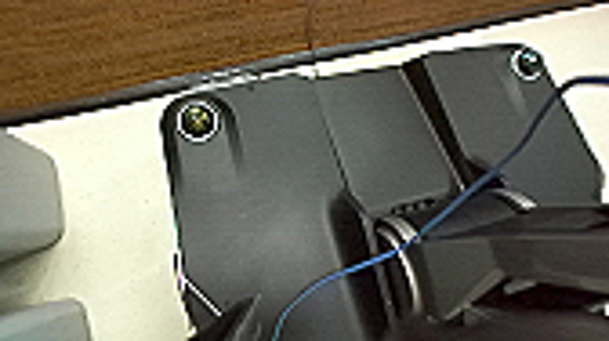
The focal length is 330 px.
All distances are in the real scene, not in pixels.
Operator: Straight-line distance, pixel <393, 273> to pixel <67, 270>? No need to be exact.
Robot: About 23 inches.
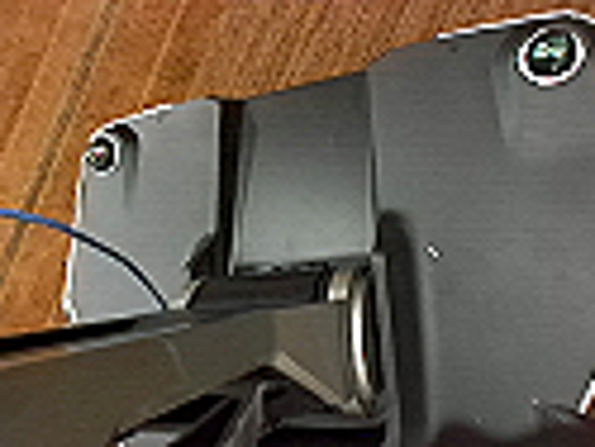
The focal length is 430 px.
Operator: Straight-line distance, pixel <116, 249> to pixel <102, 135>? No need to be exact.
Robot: About 6 inches.
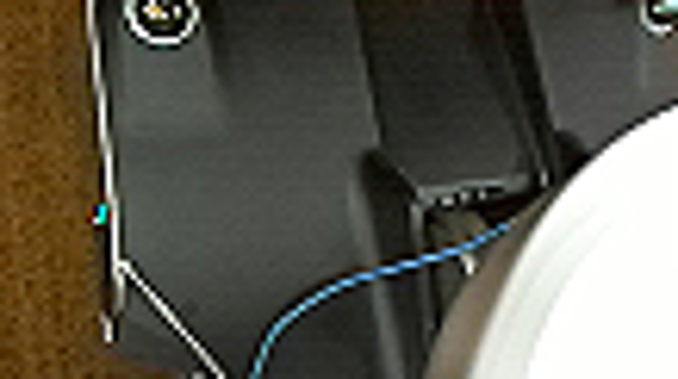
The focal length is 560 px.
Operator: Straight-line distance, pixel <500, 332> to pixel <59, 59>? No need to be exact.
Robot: About 27 inches.
